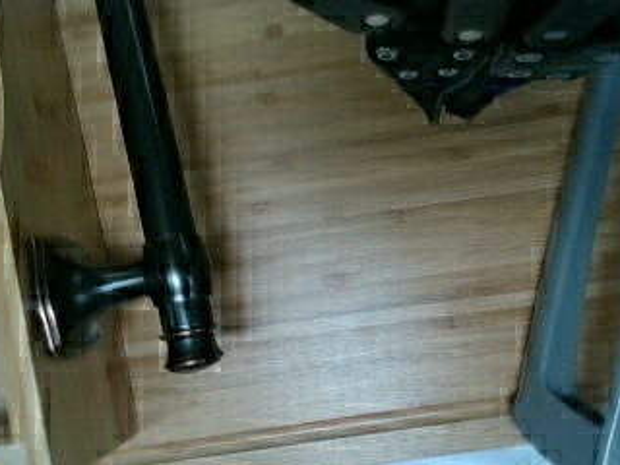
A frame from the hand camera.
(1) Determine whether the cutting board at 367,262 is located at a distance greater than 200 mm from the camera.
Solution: yes
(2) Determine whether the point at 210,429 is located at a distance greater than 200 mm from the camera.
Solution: yes
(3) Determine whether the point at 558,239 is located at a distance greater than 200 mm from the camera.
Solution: yes
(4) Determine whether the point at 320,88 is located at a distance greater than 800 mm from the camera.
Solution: no
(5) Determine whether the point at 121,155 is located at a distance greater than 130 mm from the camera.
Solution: yes
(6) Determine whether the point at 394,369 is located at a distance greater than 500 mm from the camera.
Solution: no
